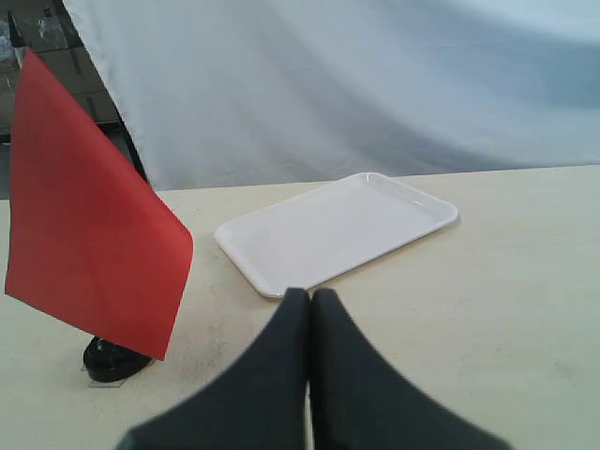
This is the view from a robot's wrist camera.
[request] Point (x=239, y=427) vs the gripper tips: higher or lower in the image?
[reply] Lower
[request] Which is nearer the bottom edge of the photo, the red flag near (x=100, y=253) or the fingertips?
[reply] The fingertips
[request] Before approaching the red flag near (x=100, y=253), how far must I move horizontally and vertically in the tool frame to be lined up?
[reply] Left: 150 millimetres, down: 85 millimetres
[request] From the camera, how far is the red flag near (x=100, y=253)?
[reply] Around 355 millimetres
